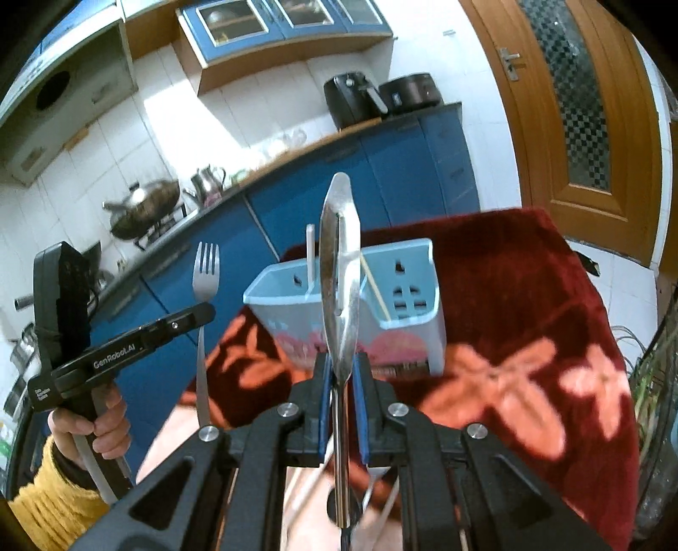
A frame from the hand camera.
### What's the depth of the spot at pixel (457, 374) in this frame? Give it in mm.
About 220 millimetres from the camera.

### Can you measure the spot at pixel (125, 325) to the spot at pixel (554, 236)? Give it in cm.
Roughly 99.3 centimetres.

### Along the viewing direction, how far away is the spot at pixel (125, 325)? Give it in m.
Approximately 0.564 metres.

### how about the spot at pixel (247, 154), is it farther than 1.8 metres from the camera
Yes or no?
No.

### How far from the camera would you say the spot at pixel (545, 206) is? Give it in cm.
Its depth is about 101.2 centimetres.

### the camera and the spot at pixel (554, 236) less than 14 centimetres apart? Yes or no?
No.

